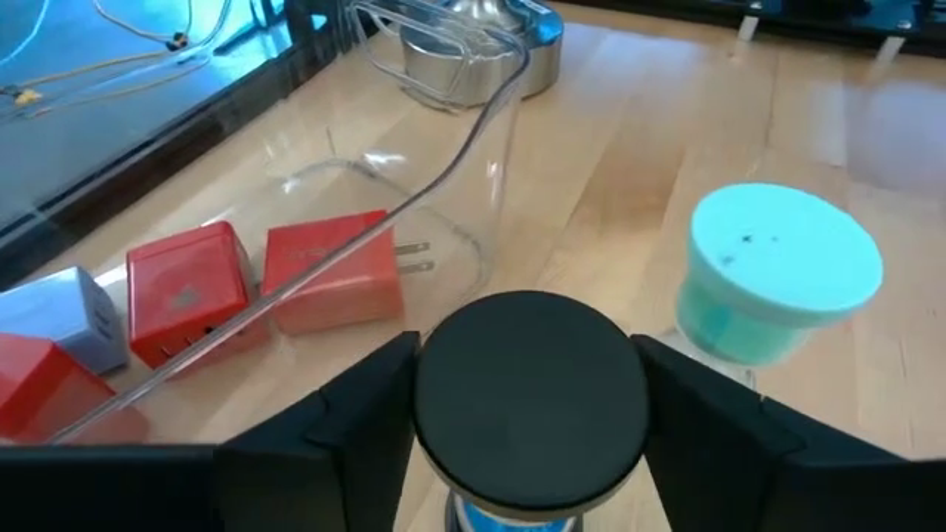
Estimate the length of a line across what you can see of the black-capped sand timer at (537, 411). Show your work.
True span ≈ 4.3 cm
Endpoints: (414, 411), (648, 411)
Span in the image = 648 - 414 = 234 px
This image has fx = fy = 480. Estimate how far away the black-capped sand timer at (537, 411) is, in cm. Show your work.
Distance = focal length * true span / span in the image = 480 * 4.3 / 234 = 8.8 cm
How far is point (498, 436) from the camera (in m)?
0.08
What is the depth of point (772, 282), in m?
0.11
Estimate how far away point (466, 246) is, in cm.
25.5
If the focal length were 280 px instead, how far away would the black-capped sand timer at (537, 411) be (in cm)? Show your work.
Distance = focal length * true span / span in the image = 280 * 4.3 / 234 = 5.1 cm
